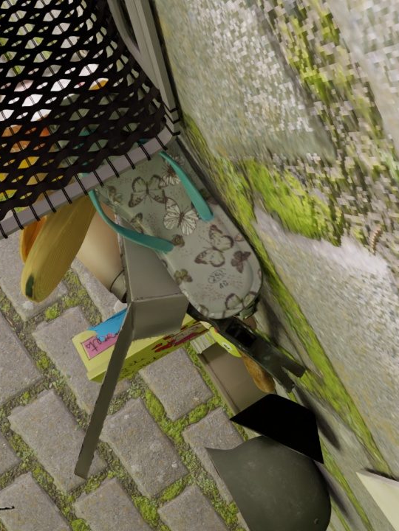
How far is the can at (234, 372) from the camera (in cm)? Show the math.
Opposite edges: (197, 340), (241, 410)
True size ≈ 13.4 cm
Apparent size = √((241 - 197)² + (410 - 340)²) = 83 px
Focal length ≈ 680 px
Distance = focal length × true size / apparent size = 680 × 13.4 / 83 = 109.8 cm
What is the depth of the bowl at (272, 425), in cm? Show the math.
Opposite edges: (230, 417), (323, 461)
True size ≈ 12.5 cm
Apparent size = √((323 - 230)² + (461 - 417)²) = 103 px
Distance = focal length × true size / apparent size = 680 × 12.5 / 103 = 82.5 cm
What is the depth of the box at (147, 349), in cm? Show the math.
Opposite edges: (87, 378), (195, 319)
True size ≈ 19.0 cm
Apparent size = √((195 - 87)² + (378 - 319)²) = 123 px
Distance = focal length × true size / apparent size = 680 × 19.0 / 123 = 105.0 cm
